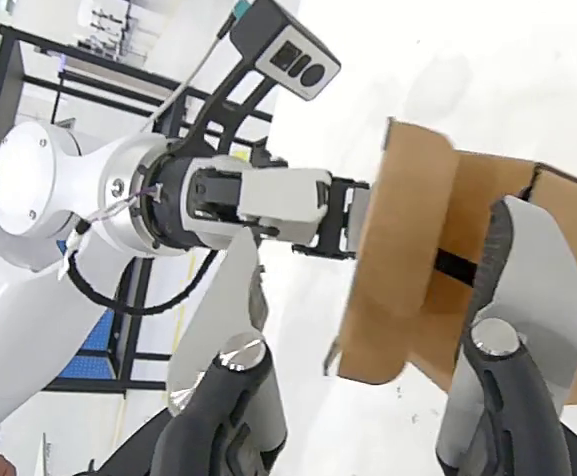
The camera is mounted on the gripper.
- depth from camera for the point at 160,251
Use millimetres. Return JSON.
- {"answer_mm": 321}
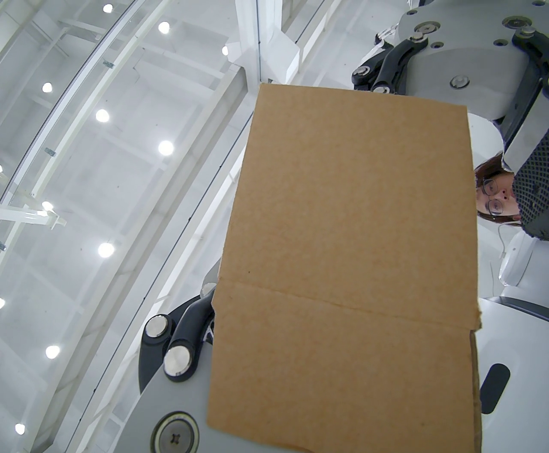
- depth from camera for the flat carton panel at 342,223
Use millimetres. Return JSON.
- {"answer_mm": 56}
